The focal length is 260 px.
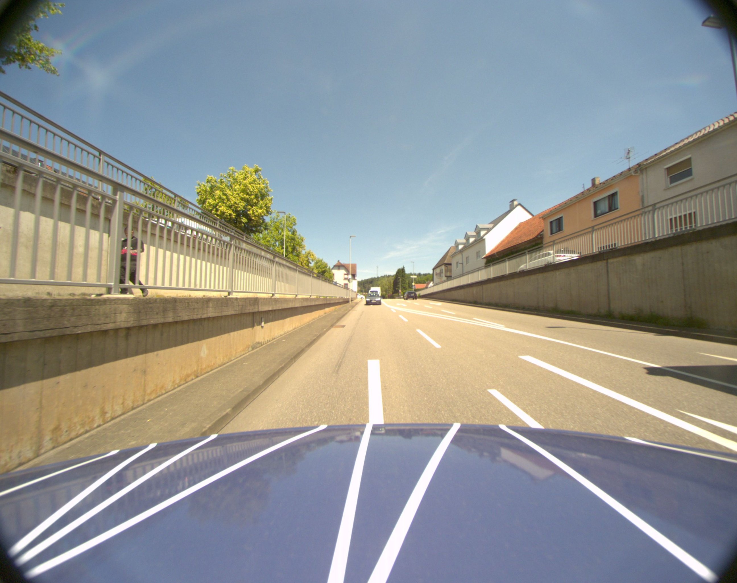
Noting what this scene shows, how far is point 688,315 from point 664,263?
1.80m

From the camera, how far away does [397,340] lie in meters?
8.76

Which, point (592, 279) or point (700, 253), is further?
point (592, 279)

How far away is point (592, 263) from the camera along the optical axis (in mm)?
11267

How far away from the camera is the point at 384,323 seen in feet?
43.7

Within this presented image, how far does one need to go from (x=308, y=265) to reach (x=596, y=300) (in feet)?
127

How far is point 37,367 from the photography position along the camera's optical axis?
7.26ft

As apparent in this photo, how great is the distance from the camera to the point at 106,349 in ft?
9.10

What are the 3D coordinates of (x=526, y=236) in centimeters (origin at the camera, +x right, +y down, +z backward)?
(1741, -642, -2881)

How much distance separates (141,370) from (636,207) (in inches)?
979

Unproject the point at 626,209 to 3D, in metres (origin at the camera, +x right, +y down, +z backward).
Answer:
(17.07, -5.61, -17.19)

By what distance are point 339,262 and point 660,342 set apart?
2750 inches

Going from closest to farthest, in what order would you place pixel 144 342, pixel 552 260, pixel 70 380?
pixel 70 380, pixel 144 342, pixel 552 260

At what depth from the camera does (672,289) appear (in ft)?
27.4

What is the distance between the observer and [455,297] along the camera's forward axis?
99.2 ft

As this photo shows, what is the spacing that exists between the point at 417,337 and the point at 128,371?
25.2 feet

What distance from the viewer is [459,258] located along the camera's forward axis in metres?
46.5

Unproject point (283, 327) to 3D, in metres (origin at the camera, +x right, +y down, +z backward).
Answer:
(-2.79, 1.06, -8.38)

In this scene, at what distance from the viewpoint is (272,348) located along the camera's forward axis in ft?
23.2

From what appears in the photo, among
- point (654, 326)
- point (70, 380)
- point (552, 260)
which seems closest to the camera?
point (70, 380)

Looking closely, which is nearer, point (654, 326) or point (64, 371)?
point (64, 371)

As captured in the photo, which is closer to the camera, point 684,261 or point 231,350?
point 231,350

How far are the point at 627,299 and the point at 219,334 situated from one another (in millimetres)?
13639
